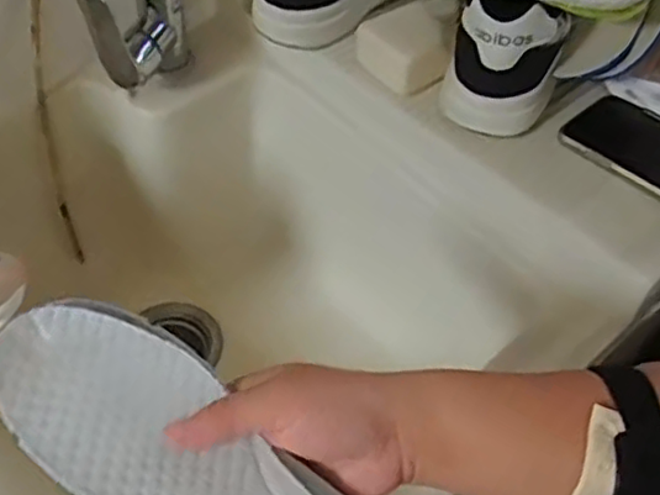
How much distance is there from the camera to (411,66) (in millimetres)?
653

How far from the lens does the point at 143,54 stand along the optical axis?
671 mm

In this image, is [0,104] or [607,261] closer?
[607,261]

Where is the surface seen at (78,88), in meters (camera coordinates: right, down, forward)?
(-0.238, -0.149, 0.719)

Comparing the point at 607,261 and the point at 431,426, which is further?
the point at 607,261

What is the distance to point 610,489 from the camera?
0.344 meters

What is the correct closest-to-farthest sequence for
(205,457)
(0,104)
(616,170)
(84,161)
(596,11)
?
(205,457) → (596,11) → (616,170) → (0,104) → (84,161)

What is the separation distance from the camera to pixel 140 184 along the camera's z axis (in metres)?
0.811

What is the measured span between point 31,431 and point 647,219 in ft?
1.518

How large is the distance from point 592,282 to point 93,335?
393mm

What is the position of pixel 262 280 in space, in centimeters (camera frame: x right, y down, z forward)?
(-8.7, 4.4, 96.7)

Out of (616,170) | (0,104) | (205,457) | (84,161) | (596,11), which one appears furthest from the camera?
(84,161)

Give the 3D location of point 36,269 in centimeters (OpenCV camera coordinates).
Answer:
(-32.3, 2.5, 82.8)

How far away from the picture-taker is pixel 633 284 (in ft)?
1.820

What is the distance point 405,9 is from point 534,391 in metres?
0.422

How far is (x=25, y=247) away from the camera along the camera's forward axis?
80.0 cm

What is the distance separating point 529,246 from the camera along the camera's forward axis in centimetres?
61.3

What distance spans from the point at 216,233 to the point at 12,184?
239 mm

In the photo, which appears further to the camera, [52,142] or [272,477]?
[52,142]

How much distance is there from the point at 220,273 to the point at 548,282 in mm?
447

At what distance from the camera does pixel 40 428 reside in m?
0.320

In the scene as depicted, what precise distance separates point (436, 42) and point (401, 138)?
0.287 ft

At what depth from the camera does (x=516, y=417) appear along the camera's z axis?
352 mm
